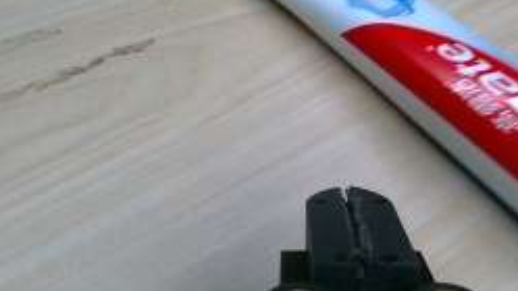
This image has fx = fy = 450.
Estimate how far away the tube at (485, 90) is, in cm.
14.9
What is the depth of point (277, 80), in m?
0.176
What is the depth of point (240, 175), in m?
0.153
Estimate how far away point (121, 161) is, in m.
0.151
